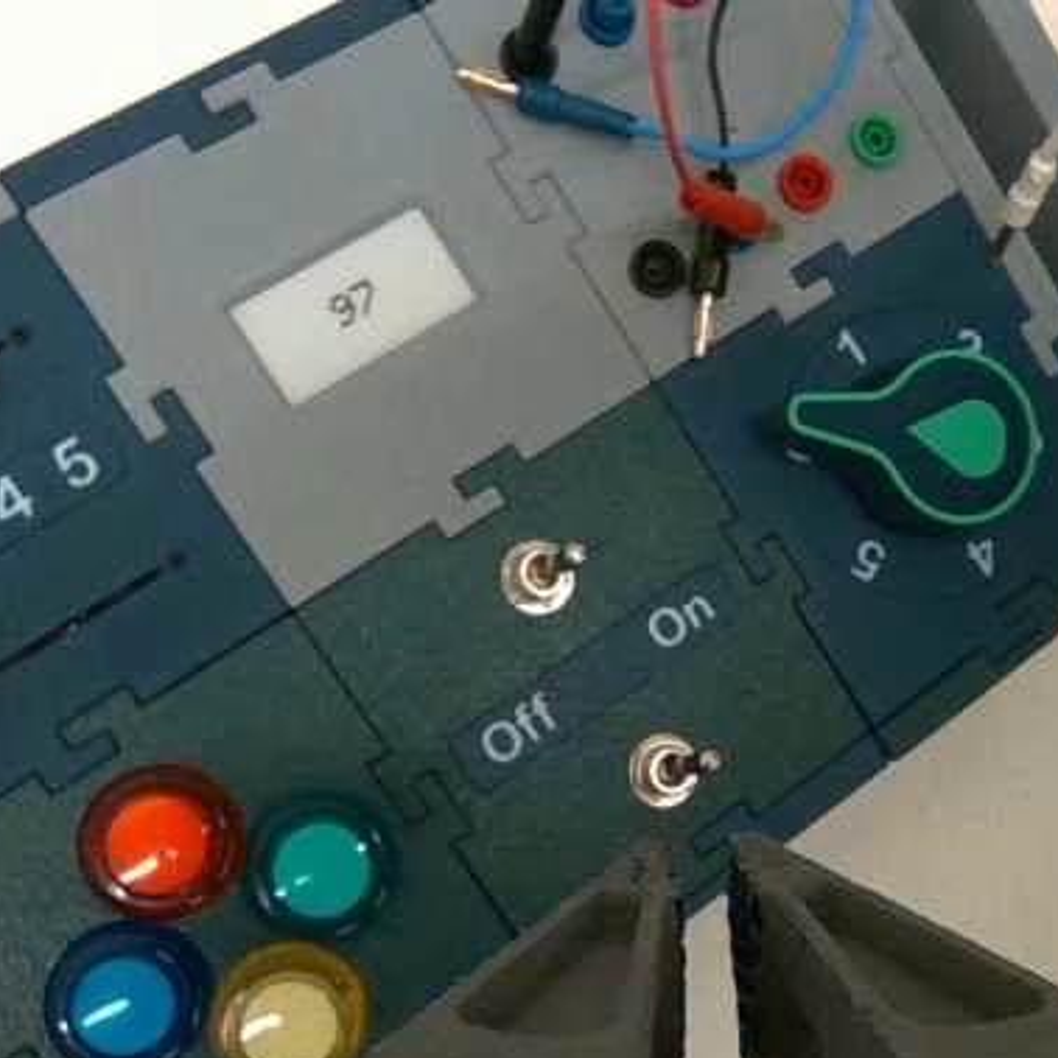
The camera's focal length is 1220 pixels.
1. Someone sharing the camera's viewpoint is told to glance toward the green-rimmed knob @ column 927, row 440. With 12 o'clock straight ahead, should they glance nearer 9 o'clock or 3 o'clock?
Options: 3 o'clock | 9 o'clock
3 o'clock
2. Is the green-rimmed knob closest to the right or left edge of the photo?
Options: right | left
right
